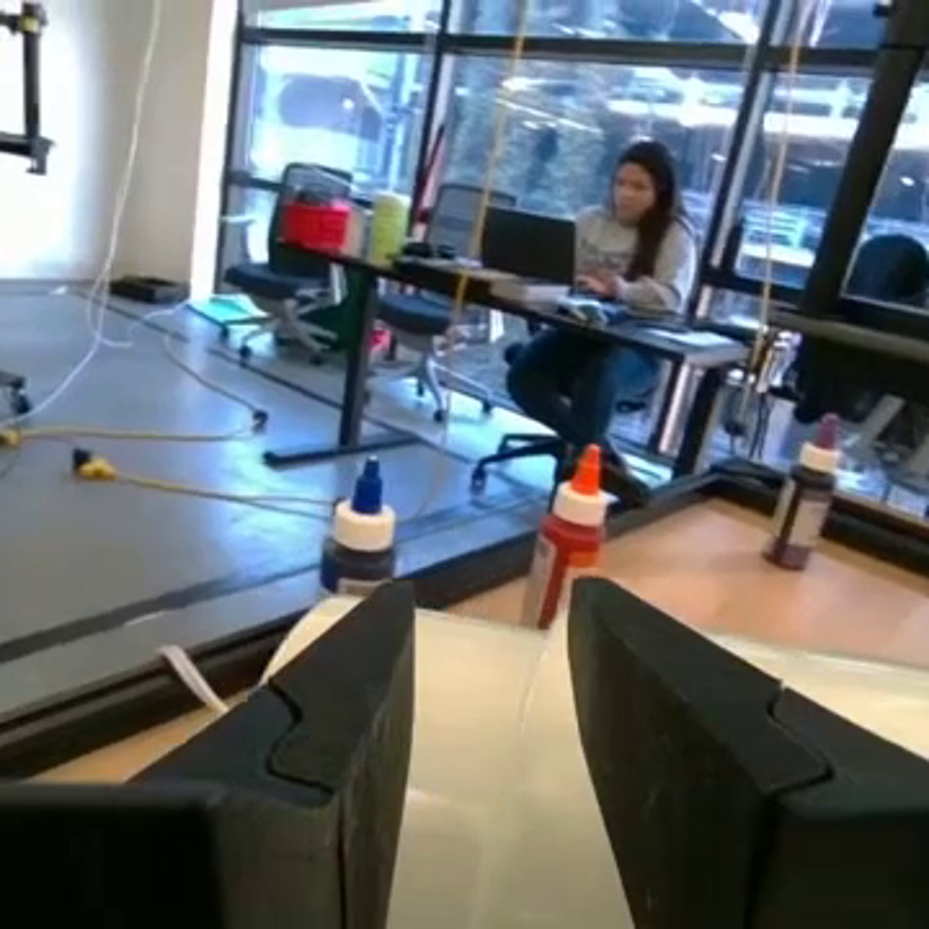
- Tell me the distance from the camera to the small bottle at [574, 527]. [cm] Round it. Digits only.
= 44
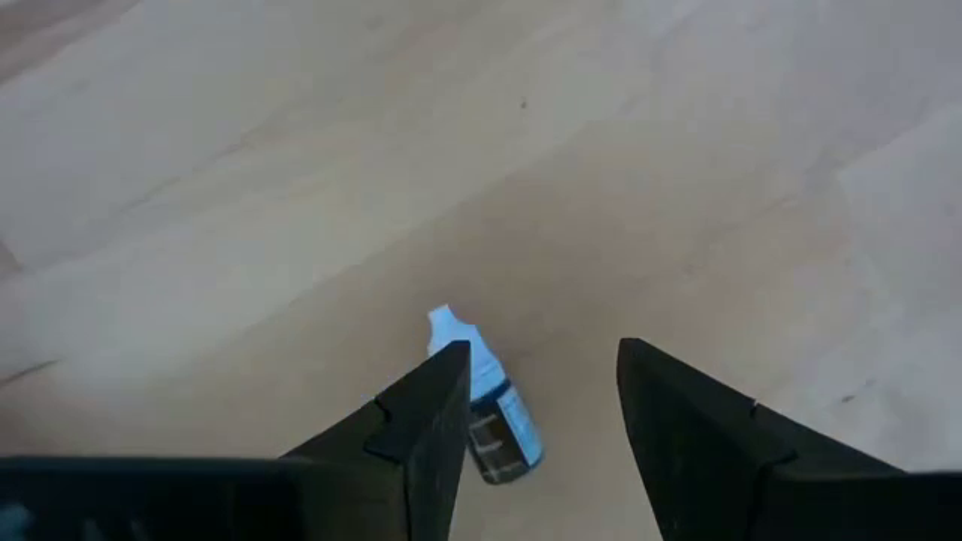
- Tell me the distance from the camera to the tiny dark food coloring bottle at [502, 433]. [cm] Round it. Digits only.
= 13
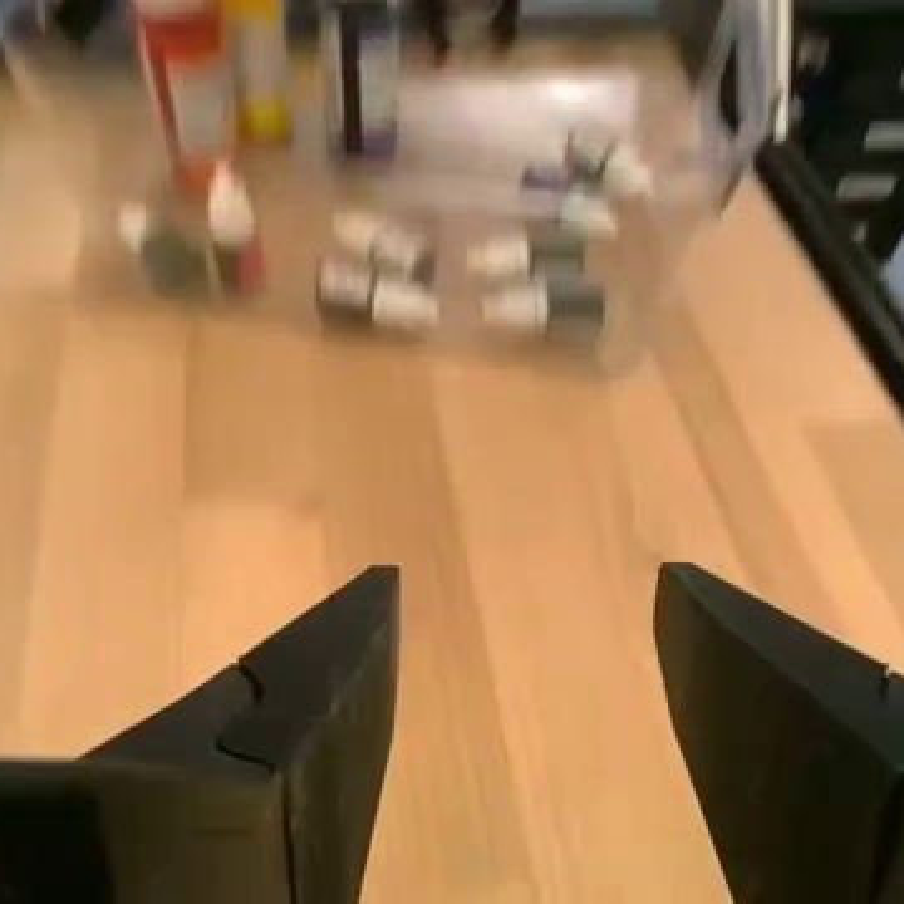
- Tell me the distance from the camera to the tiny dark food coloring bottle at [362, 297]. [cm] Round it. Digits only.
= 33
